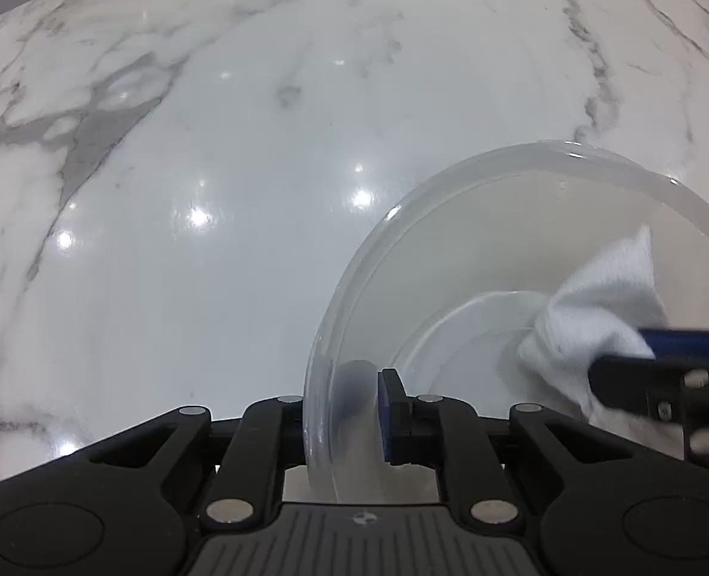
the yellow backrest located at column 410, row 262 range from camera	No yellow backrest in view.
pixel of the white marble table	column 234, row 143
